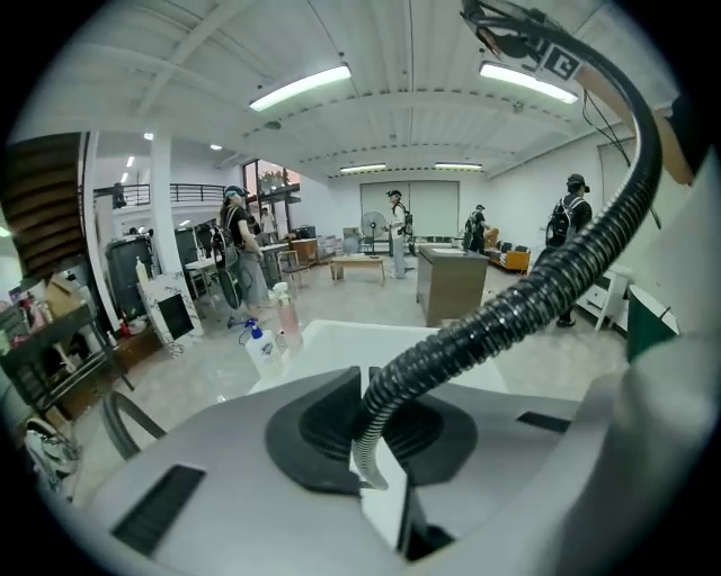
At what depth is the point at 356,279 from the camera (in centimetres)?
333.4

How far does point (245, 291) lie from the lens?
164.9 cm

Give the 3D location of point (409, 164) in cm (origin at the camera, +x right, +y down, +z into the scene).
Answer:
(149.0, -375.6, 437.9)

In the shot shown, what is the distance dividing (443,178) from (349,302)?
534.7 cm

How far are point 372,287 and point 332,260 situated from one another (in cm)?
85.5

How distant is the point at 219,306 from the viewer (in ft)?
7.565

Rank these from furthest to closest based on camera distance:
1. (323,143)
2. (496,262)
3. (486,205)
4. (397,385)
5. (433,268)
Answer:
(486,205) → (496,262) → (323,143) → (433,268) → (397,385)

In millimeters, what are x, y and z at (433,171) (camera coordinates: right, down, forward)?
(2410, -3875, 4719)

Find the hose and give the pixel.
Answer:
(530, 294)

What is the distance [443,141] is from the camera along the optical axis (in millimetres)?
2733

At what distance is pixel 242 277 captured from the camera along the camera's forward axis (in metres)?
1.580

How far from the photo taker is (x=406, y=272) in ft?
11.886

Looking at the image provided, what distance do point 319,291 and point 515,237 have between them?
5133 millimetres

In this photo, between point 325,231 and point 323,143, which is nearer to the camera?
point 323,143

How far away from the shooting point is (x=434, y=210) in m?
5.241

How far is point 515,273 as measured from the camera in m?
3.123

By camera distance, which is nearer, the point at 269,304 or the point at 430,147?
the point at 269,304

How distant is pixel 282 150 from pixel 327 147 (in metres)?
0.985
